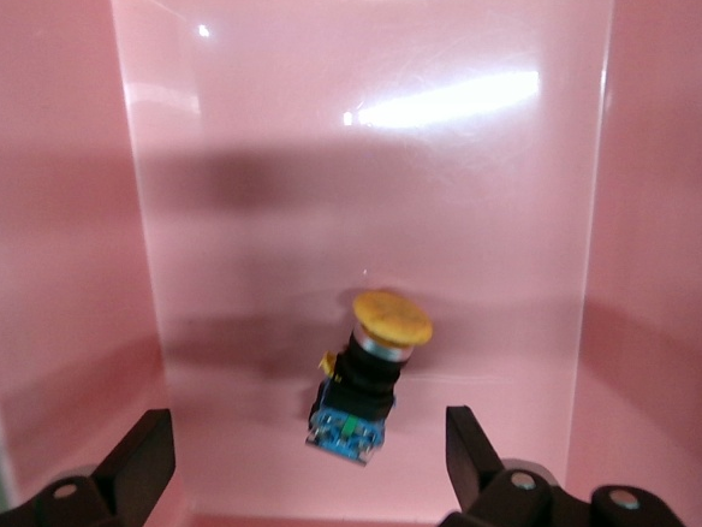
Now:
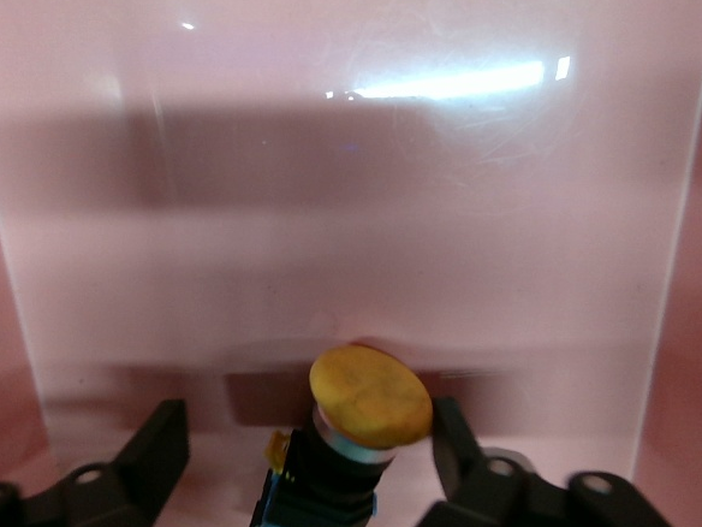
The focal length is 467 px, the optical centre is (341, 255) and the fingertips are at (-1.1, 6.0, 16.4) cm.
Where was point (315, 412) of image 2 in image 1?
[356, 329]
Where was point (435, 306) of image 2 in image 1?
[433, 264]
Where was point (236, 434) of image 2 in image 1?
[297, 359]
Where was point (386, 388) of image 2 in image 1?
[402, 312]
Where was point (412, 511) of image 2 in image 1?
[418, 415]
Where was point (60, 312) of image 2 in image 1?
[180, 281]
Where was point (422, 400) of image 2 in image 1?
[425, 321]
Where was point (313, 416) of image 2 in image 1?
[354, 333]
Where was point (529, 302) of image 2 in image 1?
[496, 261]
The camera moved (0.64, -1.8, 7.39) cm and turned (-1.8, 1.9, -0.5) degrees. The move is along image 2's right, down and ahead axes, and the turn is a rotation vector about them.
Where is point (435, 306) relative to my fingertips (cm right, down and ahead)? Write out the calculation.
Match in image 1: (433, 264)
Lens distortion: small
Corrected for the turn = (433, 264) rotated by (1.8, -1.9, 0.5) degrees = (417, 250)
Disparity in y = 250 - 306 = -56 px
Pixels from centre = 250 - 255 = -5 px
Depth = (focal length × move down - pixels from centre × move ahead) / disparity = (467 × (-1.8) - (-5) × 7.39) / (-56) = (-840.6 - (-36.95)) / (-56) = -803.65 / (-56) = 14.4 cm
Right of the camera = (x - centre x) × depth / focal length = (435 - 341) × 14.4 / 467 = 2.9 cm
Down from the camera = (y - centre y) × depth / focal length = (306 - 255) × 14.4 / 467 = 1.6 cm
Offset = (right, down, depth) - fingertips = (2.9, 1.6, 14.4) - (-1.1, 6.0, 16.4) = (4.0, -4.4, -2.0) cm
Between the fingers? no
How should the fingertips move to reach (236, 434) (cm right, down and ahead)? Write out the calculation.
Match in image 1: (297, 359)
Lens distortion: small
Corrected for the turn = (297, 359) rotated by (1.8, -1.9, 0.5) degrees = (281, 344)
Disparity in y = 344 - 434 = -90 px
Pixels from centre = 344 - 255 = 89 px
Depth = (focal length × move down - pixels from centre × move ahead) / disparity = (467 × (-1.8) - 89 × 7.39) / (-90) = (-840.6 - 657.71) / (-90) = -1498.31 / (-90) = 16.6 cm
Right of the camera = (x - centre x) × depth / focal length = (236 - 341) × 16.6 / 467 = -3.7 cm
Down from the camera = (y - centre y) × depth / focal length = (434 - 255) × 16.6 / 467 = 6.4 cm
Offset = (right, down, depth) - fingertips = (-3.7, 6.4, 16.6) - (-1.1, 6.0, 16.4) = (-2.6, 0.4, 0.2) cm
Between the fingers? maybe
